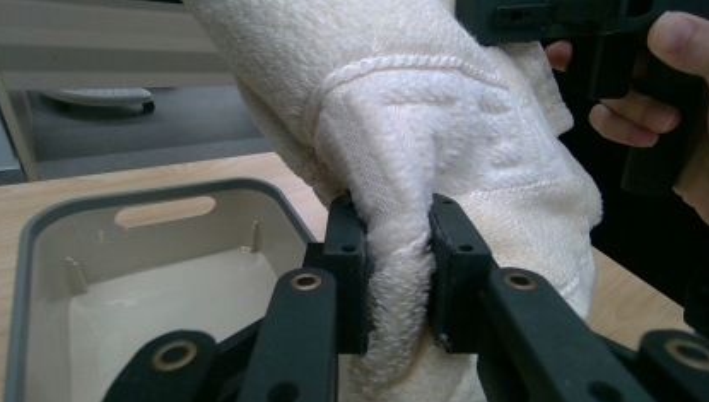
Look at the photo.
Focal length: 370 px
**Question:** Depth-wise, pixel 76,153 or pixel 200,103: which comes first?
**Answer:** pixel 76,153

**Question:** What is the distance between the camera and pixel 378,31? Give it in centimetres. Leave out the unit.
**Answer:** 10.0

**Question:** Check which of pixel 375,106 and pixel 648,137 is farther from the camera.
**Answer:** pixel 648,137

